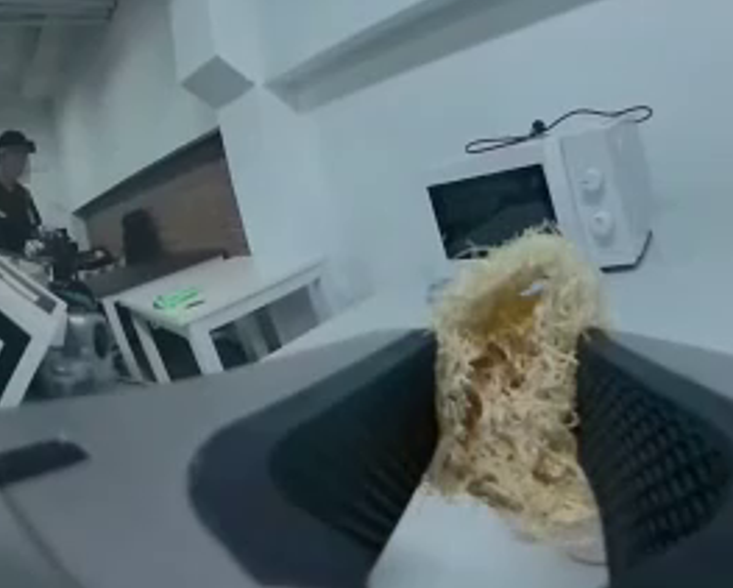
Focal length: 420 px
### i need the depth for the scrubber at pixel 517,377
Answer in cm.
About 11.0 centimetres.

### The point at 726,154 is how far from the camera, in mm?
About 733 millimetres.

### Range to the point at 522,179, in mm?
About 674 millimetres.

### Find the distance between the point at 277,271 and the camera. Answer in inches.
About 63.6 inches.

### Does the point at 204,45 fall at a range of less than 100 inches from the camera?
Yes.

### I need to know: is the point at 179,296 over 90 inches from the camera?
No.

